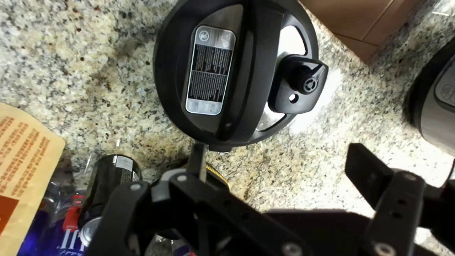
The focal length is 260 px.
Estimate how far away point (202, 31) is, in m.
0.28
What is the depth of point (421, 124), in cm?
46.7
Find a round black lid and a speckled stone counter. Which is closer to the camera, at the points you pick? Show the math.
Round black lid: pixel (241, 71), depth ≈ 29.0 cm
Speckled stone counter: pixel (89, 89), depth ≈ 32.9 cm
Depths: 29.0 < 32.9
Closer: round black lid
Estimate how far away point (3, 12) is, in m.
0.27
